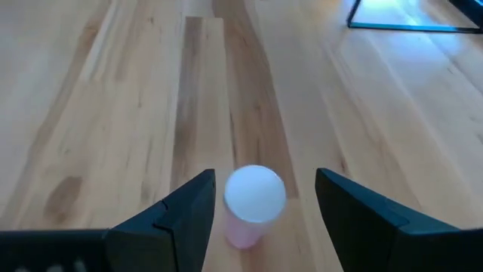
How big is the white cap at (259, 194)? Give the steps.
Real size ≈ 2.6 cm
Opposite edges: (224, 194), (285, 194)
Size in pixels = 285 − 224 = 61 px
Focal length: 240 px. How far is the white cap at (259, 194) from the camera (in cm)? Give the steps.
Depth = focal length × real size ÷ size in pixels = 240 × 2.6 ÷ 61 = 10.2 cm
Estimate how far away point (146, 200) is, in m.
0.16
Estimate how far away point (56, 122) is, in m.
0.18
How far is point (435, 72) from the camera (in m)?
0.27
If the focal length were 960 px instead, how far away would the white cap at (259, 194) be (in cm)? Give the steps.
Depth = focal length × real size ÷ size in pixels = 960 × 2.6 ÷ 61 = 40.9 cm
